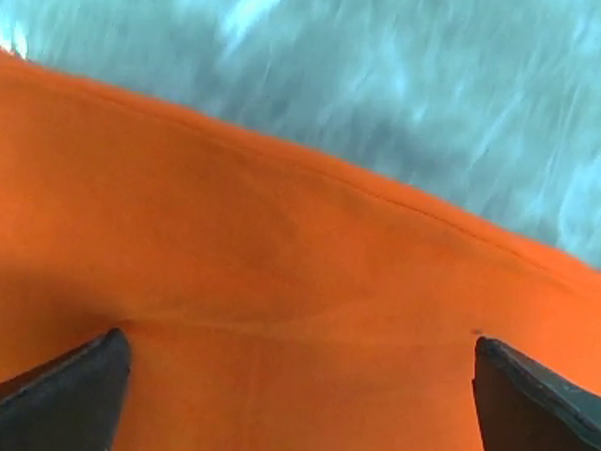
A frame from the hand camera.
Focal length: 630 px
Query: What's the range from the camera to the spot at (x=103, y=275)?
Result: 146mm
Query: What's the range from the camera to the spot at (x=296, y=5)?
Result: 150mm
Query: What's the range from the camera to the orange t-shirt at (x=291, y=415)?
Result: 167mm
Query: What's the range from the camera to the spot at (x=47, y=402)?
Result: 108mm
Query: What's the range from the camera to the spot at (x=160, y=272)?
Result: 149mm
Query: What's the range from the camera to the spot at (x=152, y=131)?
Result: 145mm
